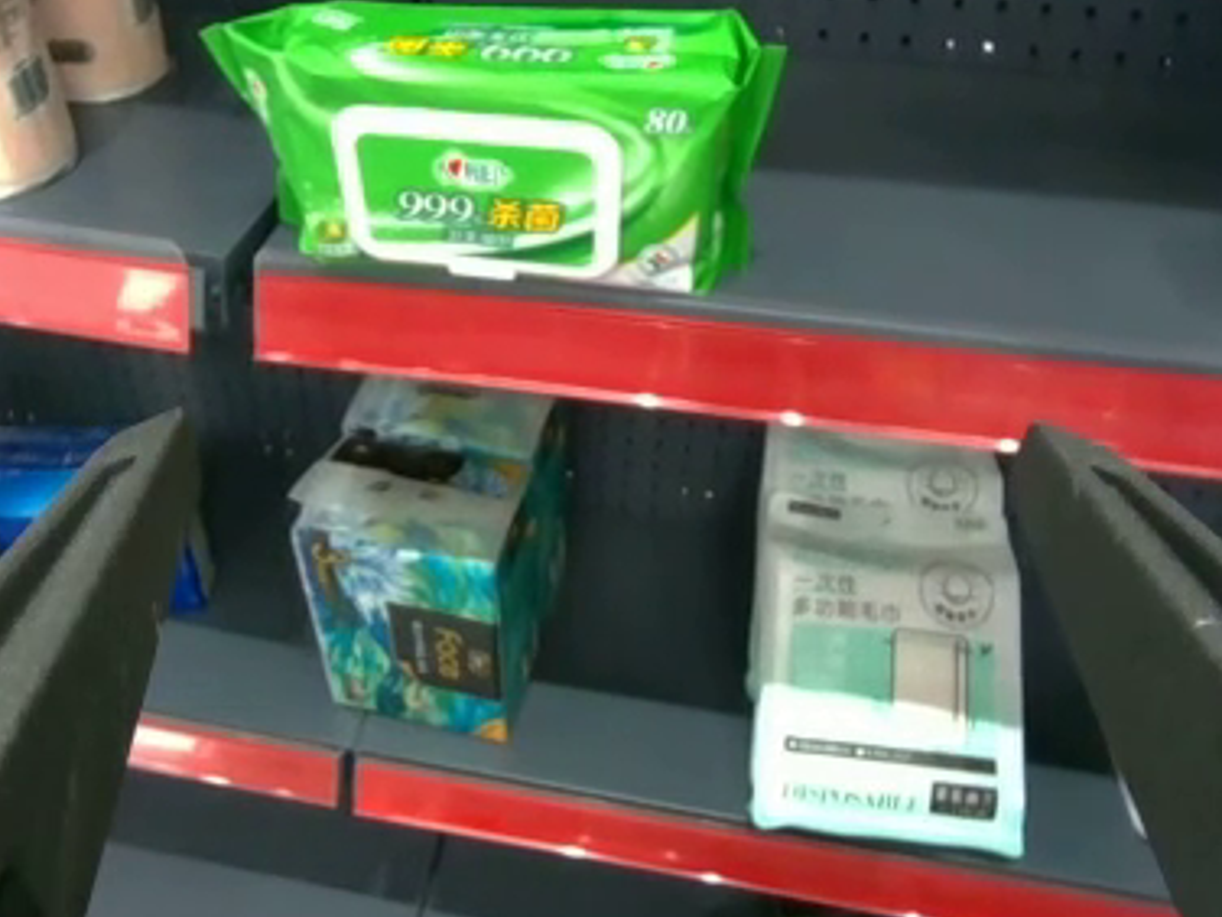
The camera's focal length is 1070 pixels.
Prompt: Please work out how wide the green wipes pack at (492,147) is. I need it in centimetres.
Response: 10.5cm

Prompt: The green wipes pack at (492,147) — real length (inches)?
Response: 7.7in

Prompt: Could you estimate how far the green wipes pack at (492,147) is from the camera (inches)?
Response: 15.9in

